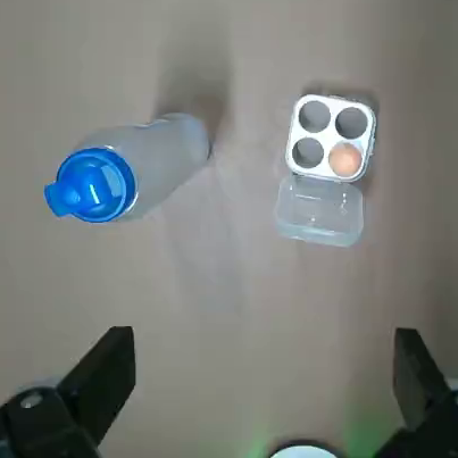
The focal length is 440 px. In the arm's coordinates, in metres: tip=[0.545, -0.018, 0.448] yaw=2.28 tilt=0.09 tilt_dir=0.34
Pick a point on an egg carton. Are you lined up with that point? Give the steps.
Egg carton: pixel (325, 122)
Spot straight below the gripper: (301, 160)
Error right in the image ~ 0.031 m
Error up in the image ~ 0.048 m
Image right, in the arm's axes = (cos(yaw), sin(yaw)) = (cos(2.28), sin(2.28)) = (-0.651, 0.759)
Image up, in the arm's axes = (-sin(yaw), cos(yaw)) = (-0.759, -0.651)
Move = error right * image right + error up * image up = 0.031 * (-0.651, 0.759) + 0.048 * (-0.759, -0.651) = (-0.057, -0.008) m
Goal = tip + move = (0.545, -0.018) + (-0.057, -0.008) = (0.488, -0.026) m
Length of the move = sqrt((-0.057)**2 + (-0.008)**2) = 0.058 m
Lined up (within 0.02 m)? 0.058 >= 0.02, so no
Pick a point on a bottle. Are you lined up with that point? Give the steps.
Bottle: pixel (123, 168)
Spot straight below the gripper: (301, 160)
Error right in the image ~ -0.144 m
Error up in the image ~ 0.023 m
Image right, in the arm's axes = (cos(yaw), sin(yaw)) = (cos(2.28), sin(2.28)) = (-0.651, 0.759)
Image up, in the arm's axes = (-sin(yaw), cos(yaw)) = (-0.759, -0.651)
Move = error right * image right + error up * image up = -0.144 * (-0.651, 0.759) + 0.023 * (-0.759, -0.651) = (0.076, -0.124) m
Goal = tip + move = (0.545, -0.018) + (0.076, -0.124) = (0.621, -0.142) m
Length of the move = sqrt(0.076**2 + (-0.124)**2) = 0.145 m
Lined up (within 0.02 m)? 0.145 >= 0.02, so no
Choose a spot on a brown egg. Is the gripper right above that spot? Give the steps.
Brown egg: pixel (346, 157)
Spot straight below the gripper: (301, 160)
Error right in the image ~ 0.056 m
Error up in the image ~ 0.006 m
Image right, in the arm's axes = (cos(yaw), sin(yaw)) = (cos(2.28), sin(2.28)) = (-0.651, 0.759)
Image up, in the arm's axes = (-sin(yaw), cos(yaw)) = (-0.759, -0.651)
Move = error right * image right + error up * image up = 0.056 * (-0.651, 0.759) + 0.006 * (-0.759, -0.651) = (-0.041, 0.039) m
Goal = tip + move = (0.545, -0.018) + (-0.041, 0.039) = (0.504, 0.021) m
Length of the move = sqrt((-0.041)**2 + 0.039**2) = 0.057 m
Lined up (within 0.02 m)? 0.057 >= 0.02, so no
